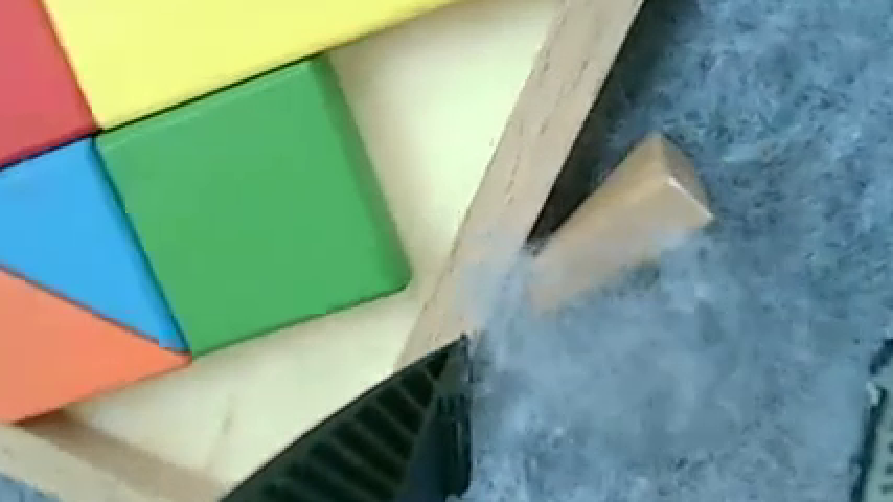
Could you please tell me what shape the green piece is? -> The green piece is a square.
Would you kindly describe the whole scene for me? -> Several brightly coloured flat pieces sit together in a pale tray with a wooden frame, which rests on a fuzzy blue-grey surface. A wood-coloured piece lies outside the tray, to its right. A dark, ridged gripper finger reaches in from the bottom of the view.
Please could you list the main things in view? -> Coloured pieces, wooden-framed tray, loose wood-coloured piece, dark gripper finger, fuzzy blue-grey surface
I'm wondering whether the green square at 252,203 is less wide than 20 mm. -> no
